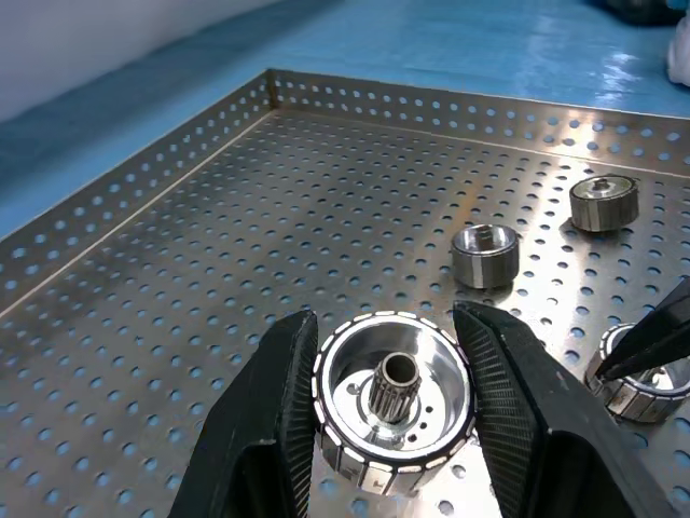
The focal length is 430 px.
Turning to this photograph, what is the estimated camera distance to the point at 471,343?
3.55 inches

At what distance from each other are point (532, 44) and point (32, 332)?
1.810 feet

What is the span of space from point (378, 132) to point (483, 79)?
0.483 feet

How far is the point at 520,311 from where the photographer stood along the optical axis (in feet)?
0.74

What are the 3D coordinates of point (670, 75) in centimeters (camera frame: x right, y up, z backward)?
(29.3, 17.1, -38.3)

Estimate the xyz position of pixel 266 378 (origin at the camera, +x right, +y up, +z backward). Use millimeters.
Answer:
(-14, -20, -72)

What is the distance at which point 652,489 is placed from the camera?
5.3cm

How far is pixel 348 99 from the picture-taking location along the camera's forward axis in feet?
1.25

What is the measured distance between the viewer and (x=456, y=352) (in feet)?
0.30

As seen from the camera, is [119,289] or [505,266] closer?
[505,266]

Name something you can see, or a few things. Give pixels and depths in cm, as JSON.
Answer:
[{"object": "metal rollers", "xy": [392, 397], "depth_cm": 8.3}]

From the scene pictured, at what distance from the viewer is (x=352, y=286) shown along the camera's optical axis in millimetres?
247

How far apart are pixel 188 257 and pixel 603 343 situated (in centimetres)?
24.0

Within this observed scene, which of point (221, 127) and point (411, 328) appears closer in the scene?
point (411, 328)

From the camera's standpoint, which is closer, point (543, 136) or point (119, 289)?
point (119, 289)

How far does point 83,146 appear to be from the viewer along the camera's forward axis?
0.41 meters

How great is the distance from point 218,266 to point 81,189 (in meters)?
0.11

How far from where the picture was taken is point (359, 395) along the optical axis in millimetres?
92
